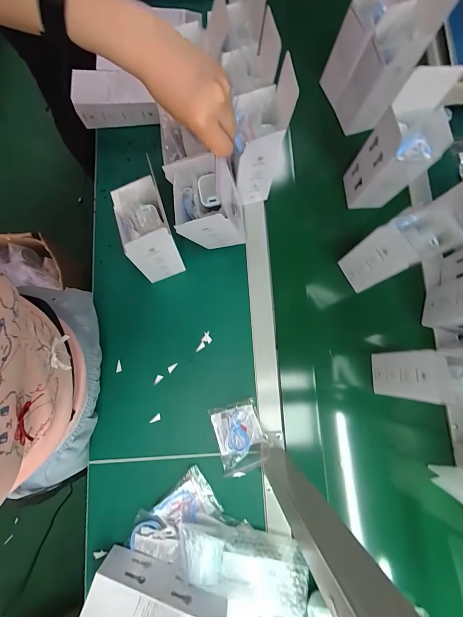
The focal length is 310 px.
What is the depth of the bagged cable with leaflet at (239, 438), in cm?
52.8
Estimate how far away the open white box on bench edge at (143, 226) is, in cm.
50.4
